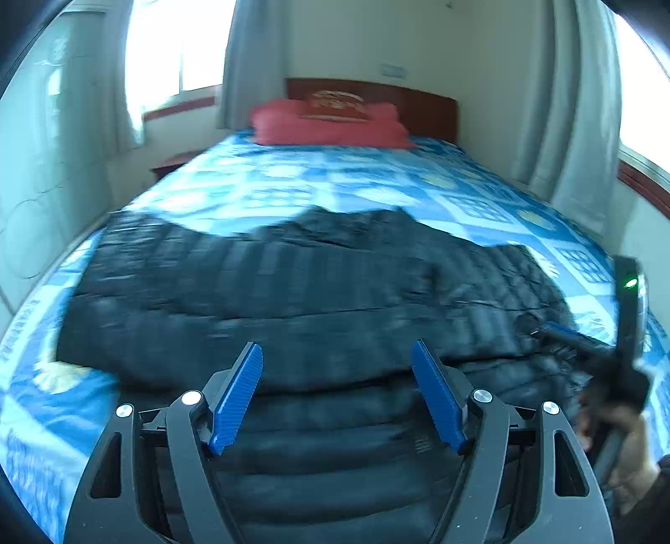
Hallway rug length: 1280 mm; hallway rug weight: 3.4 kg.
Need the closer of the blue bedspread @ x=335, y=179 and the spot at pixel x=356, y=63 to the camera. Use a full sentence.
=> Between the blue bedspread @ x=335, y=179 and the spot at pixel x=356, y=63, the lens is nearest to the blue bedspread @ x=335, y=179.
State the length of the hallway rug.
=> The hallway rug is 1280 mm long.
In terms of distance to the camera, which is greater: the spot at pixel x=307, y=85 or the spot at pixel x=520, y=254? Use a full sentence.
=> Out of the spot at pixel x=307, y=85 and the spot at pixel x=520, y=254, the one further from the camera is the spot at pixel x=307, y=85.
Distance between the spot at pixel x=520, y=254 and the blue bedspread @ x=335, y=179 please
Use a full sentence.
=> Between the spot at pixel x=520, y=254 and the blue bedspread @ x=335, y=179, the distance is 20.4 inches.
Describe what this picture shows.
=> A dark puffy jacket is spread out on a bed in a bright bedroom, with two gripper jaws in the foreground and a hand holding another device on the right.
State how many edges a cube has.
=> A cube has 12 edges.
From the camera, how far is the spot at pixel x=407, y=117? Use a full sentence.
=> The z-distance from the camera to the spot at pixel x=407, y=117 is 54.3 inches.
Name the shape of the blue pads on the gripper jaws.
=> Roughly rectangular
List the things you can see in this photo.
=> A bed with a patterned cover, a dark puffy jacket, pillows, curtains, windows, a headboard, a hand, and gripper jaws with blue pads are in view.
